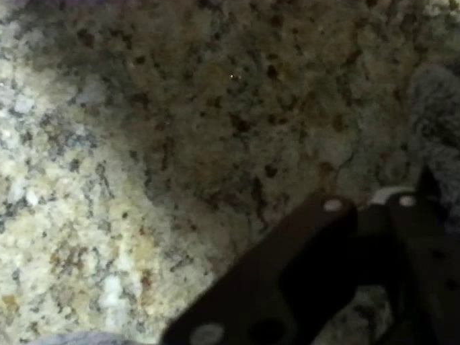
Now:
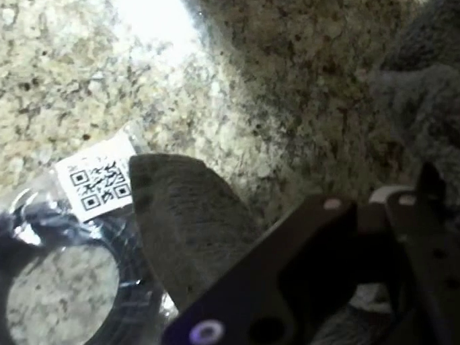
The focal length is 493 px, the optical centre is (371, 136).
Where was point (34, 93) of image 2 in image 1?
out of view
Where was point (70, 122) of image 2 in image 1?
out of view
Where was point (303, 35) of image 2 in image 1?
[281, 166]
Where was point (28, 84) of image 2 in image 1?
out of view
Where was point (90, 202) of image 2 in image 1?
out of view
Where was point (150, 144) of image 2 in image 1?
out of view
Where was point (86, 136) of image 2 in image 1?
out of view
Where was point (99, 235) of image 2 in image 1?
out of view
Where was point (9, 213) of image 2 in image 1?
out of view
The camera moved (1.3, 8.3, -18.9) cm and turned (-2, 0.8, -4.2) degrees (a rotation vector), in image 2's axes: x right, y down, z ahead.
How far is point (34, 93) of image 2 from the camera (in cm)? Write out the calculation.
Match in image 1: out of view, so can't triangulate
Estimated depth ≈ 37.5 cm
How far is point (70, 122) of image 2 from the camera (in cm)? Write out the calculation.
Match in image 1: out of view, so can't triangulate
Estimated depth ≈ 37.3 cm
